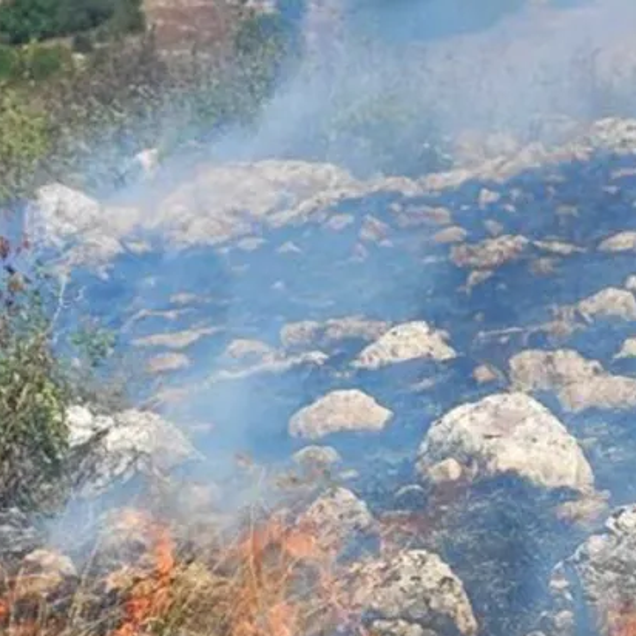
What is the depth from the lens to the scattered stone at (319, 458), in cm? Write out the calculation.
Edges: (292, 458), (341, 458)
Actual span across the line of sight: about 33.1 cm
Apparent span = 341 - 292 = 49 px
Focal length: about 1310 px
Depth = focal length * actual span / apparent span = 1310 * 33.1 / 49 = 884.9 cm
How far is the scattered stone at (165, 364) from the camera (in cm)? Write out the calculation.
Edges: (146, 364), (189, 361)
Actual span across the line of sight: about 35.7 cm
Apparent span = sqrt((189 - 146)^2 + (364 - 361)^2) = 43 px
Depth = focal length * actual span / apparent span = 1310 * 35.7 / 43 = 1087.6 cm
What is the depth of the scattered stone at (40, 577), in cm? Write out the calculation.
Edges: (15, 574), (77, 574)
Actual span across the line of sight: about 29.5 cm
Apparent span = 77 - 15 = 62 px
Depth = focal length * actual span / apparent span = 1310 * 29.5 / 62 = 623.3 cm
